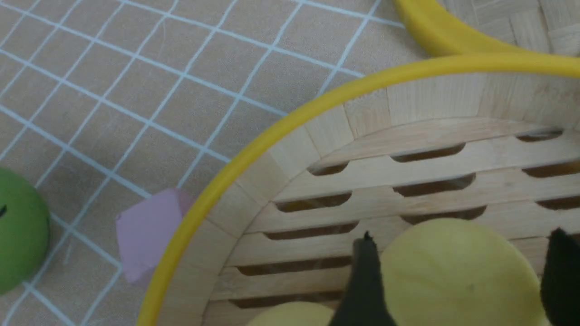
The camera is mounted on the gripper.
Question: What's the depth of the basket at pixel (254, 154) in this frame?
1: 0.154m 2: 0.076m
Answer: 1

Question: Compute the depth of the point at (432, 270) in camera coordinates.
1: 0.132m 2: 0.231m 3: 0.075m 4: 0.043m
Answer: 1

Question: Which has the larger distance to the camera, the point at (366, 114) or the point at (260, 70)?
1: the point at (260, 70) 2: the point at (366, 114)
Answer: 1

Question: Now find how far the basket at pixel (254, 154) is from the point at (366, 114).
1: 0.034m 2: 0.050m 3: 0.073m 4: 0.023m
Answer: 2

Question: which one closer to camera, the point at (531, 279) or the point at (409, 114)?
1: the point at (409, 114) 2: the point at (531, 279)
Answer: 2

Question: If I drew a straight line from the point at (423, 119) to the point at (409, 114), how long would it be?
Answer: 0.009m.

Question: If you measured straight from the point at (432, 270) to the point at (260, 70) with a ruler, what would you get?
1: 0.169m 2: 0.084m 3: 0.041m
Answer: 1

